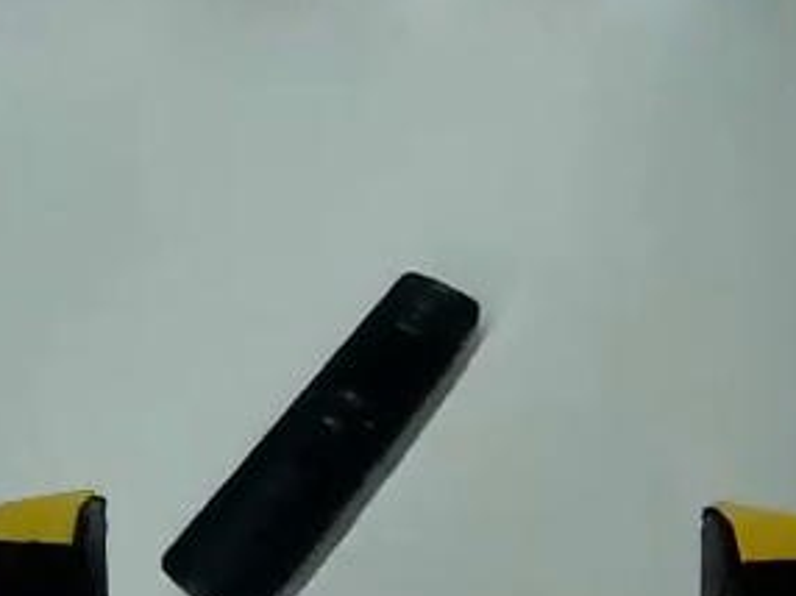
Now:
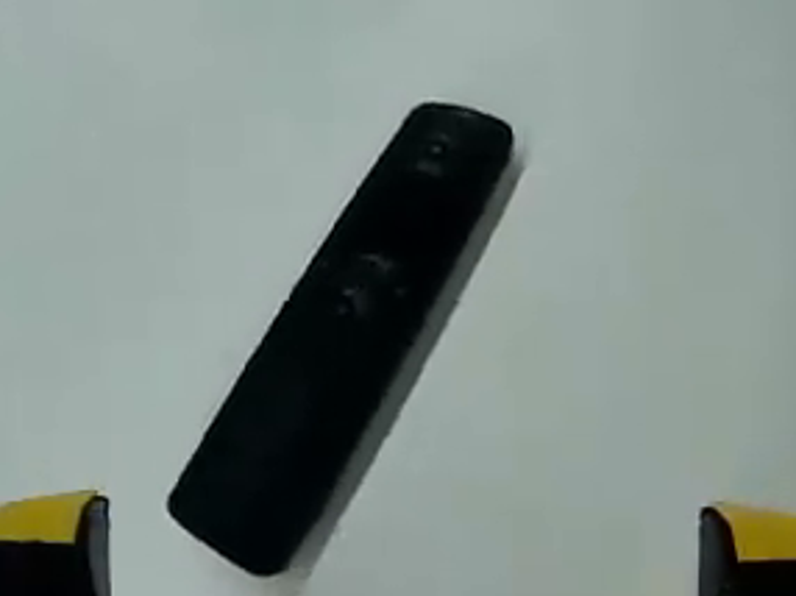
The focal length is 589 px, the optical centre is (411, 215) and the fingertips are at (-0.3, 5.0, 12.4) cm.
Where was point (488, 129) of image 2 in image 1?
[458, 302]
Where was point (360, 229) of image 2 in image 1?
[345, 371]
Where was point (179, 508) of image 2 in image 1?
[172, 566]
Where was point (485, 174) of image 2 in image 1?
[454, 336]
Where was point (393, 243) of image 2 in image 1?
[367, 386]
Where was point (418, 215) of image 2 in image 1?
[393, 367]
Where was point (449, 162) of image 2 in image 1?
[424, 326]
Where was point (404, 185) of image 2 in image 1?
[386, 340]
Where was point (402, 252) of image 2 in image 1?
[372, 394]
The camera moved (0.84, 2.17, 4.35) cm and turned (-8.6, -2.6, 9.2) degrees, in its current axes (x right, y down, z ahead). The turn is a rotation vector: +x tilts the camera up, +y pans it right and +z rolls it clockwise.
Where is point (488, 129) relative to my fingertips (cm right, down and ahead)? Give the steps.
Same point in image 1: (458, 302)
Lens distortion: small
Without the rotation = (458, 302) rotated by (8.6, 2.6, -9.2) degrees = (491, 203)
Shift in y = 203 - 129 = 74 px
Pixels from centre = 203 - 215 = -12 px
Depth = (focal length · move down - pixels from centre · move ahead) / shift = (589 · 2.17 - (-12) · 4.35) / 74 = (1278.13 - (-52.2)) / 74 = 1330.33 / 74 = 18.0 cm
Right of the camera = (x - centre x) · depth / focal length = (488 - 411) · 18.0 / 589 = 2.4 cm
Down from the camera = (y - centre y) · depth / focal length = (129 - 215) · 18.0 / 589 = -2.6 cm
From the fingertips = (right, down, depth) - fingertips = (2.4, -2.6, 18.0) - (-0.3, 5.0, 12.4) = (2.7, -7.6, 5.6) cm
Between the fingers? no
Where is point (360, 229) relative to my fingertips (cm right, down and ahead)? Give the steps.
Same point in image 1: (345, 371)
Lens distortion: too large to triangulate
Estimated depth ≈ 17.2 cm
Right of the camera = (x - centre x) · depth / focal length = (360 - 411) · 17.2 / 589 = -1.5 cm
Down from the camera = (y - centre y) · depth / focal length = (229 - 215) · 17.2 / 589 = 0.4 cm
From the fingertips = (right, down, depth) - fingertips = (-1.5, 0.4, 17.2) - (-0.3, 5.0, 12.4) = (-1.2, -4.6, 4.8) cm
Between the fingers? no
